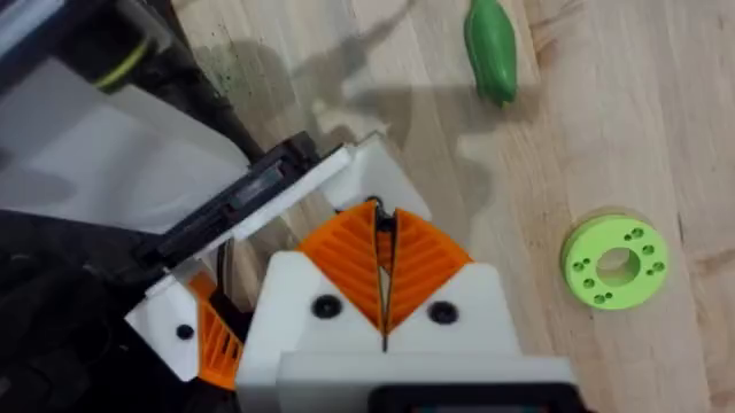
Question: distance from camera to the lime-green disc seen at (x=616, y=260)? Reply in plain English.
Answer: Close to 15.4 inches.

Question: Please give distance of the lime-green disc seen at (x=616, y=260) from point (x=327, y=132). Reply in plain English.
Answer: 11.6 inches

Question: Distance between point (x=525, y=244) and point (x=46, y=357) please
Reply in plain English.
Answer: About 53.7 inches, straight-line.

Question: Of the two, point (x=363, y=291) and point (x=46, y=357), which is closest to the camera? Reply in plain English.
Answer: Point (x=363, y=291) is nearer the lens.

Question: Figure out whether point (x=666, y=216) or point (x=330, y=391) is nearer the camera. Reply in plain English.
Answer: Should be point (x=330, y=391).

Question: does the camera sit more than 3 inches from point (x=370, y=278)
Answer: yes

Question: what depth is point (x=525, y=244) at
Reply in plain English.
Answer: Close to 15.6 inches.

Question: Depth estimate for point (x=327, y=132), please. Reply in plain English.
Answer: 15.2 inches.

